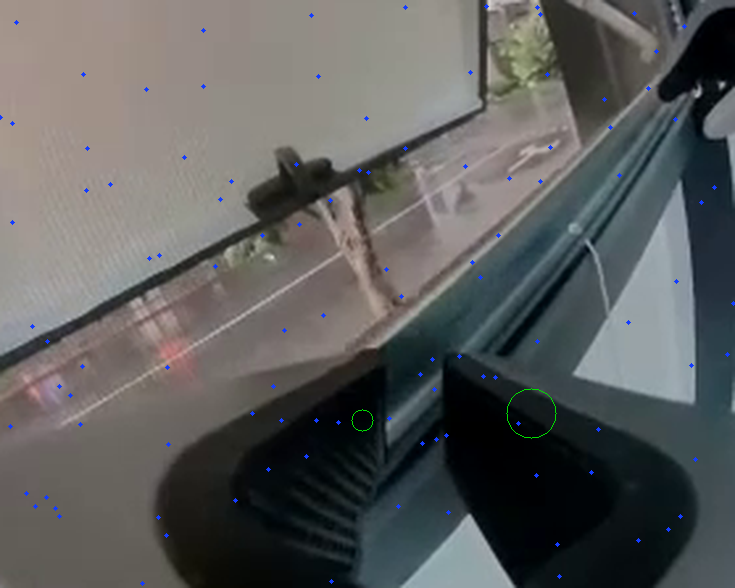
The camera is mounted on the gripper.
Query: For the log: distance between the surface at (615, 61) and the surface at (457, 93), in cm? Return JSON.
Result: {"result_cm": 27.1}
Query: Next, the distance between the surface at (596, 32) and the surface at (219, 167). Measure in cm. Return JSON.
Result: {"result_cm": 56.7}
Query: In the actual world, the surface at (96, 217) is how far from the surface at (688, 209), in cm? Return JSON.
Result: {"result_cm": 80.5}
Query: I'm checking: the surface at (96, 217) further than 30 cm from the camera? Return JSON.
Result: {"result": true}
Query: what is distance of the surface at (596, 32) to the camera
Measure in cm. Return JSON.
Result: {"result_cm": 44.2}
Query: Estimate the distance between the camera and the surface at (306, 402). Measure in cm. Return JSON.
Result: {"result_cm": 8.6}
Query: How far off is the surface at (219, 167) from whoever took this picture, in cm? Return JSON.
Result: {"result_cm": 43.5}
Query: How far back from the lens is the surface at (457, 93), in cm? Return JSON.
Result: {"result_cm": 61.0}
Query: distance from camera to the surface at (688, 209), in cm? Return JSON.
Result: {"result_cm": 51.0}
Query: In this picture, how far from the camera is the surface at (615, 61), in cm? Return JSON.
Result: {"result_cm": 45.3}
